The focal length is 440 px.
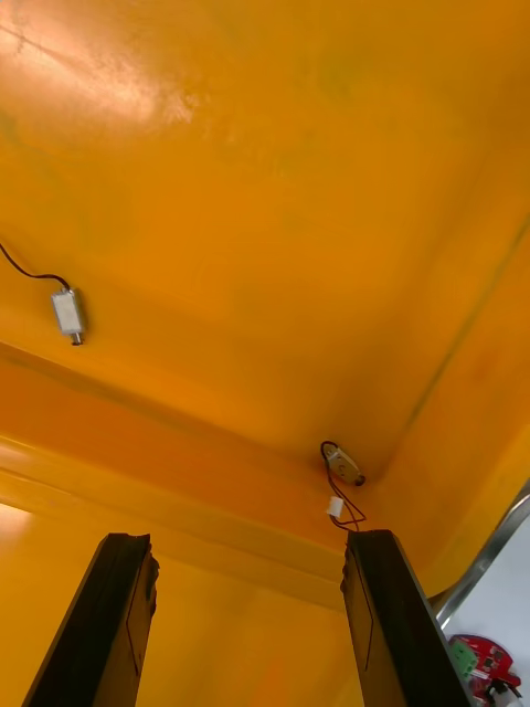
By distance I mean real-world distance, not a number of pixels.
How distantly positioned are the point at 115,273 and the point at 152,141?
0.211 ft

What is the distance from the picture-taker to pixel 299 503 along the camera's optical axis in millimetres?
214

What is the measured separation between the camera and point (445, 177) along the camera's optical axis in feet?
0.702

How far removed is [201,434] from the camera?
0.235 m

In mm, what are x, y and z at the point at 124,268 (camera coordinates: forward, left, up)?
(214, 64, 36)

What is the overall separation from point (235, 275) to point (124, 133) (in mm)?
83

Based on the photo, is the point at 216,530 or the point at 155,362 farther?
the point at 155,362

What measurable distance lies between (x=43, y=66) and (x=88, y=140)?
0.034 m

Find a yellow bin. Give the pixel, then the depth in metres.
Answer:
(266,166), 0.206 metres

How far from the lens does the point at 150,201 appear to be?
207mm

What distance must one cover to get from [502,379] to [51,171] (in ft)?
0.758

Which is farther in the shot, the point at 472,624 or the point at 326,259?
the point at 472,624

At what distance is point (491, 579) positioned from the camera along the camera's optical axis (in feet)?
0.927

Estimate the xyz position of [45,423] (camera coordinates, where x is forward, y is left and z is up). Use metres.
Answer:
(0.184, 0.089, -0.034)

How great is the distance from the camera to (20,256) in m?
0.209

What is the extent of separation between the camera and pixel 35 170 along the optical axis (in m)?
0.199

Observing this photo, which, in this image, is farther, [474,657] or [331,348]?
[474,657]

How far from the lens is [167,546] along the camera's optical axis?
18.2 centimetres
